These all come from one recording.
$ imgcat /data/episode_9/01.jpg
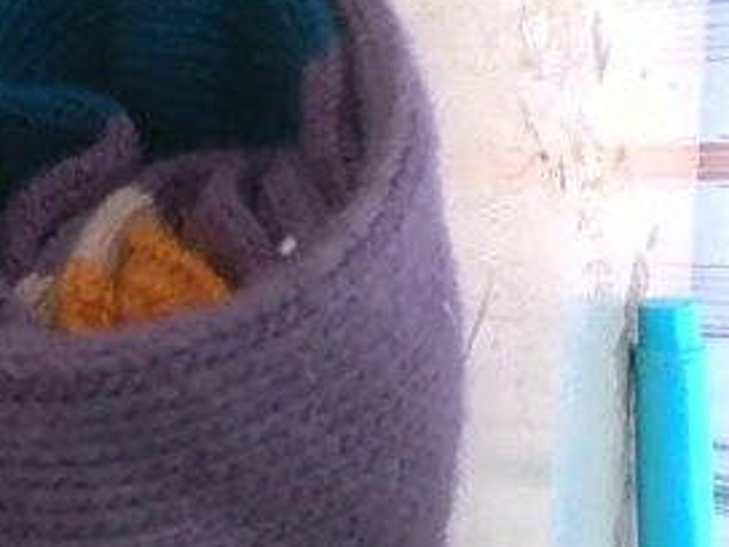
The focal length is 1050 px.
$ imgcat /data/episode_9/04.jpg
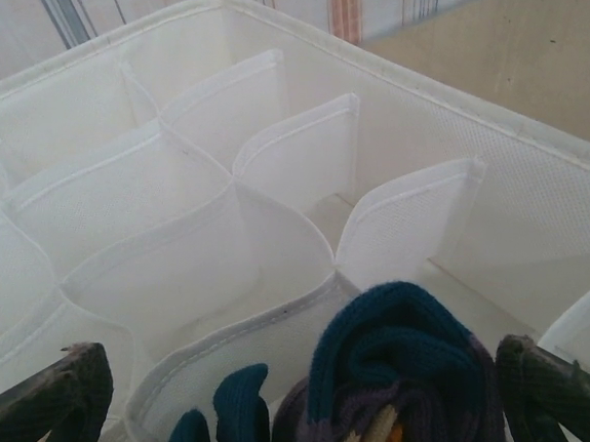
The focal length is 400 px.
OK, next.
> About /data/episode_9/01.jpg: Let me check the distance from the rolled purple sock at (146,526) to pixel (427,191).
Somewhere around 0.029 m.
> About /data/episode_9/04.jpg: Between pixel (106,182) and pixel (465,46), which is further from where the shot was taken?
Pixel (465,46) is the more distant one.
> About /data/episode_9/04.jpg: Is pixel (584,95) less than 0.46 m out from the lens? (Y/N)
Y
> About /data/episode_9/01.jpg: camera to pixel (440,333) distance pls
0.075 m from the camera.
